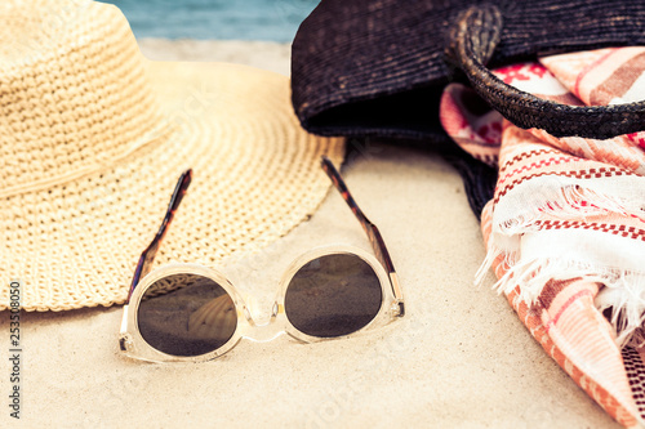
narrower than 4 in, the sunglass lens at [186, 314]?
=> yes
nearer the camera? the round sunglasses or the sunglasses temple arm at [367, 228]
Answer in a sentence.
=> From the camera's viewpoint, the closer of the round sunglasses and the sunglasses temple arm at [367, 228] is the round sunglasses.
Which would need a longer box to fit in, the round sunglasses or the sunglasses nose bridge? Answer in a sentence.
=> The larger object between the round sunglasses and the sunglasses nose bridge turns out to be the round sunglasses.
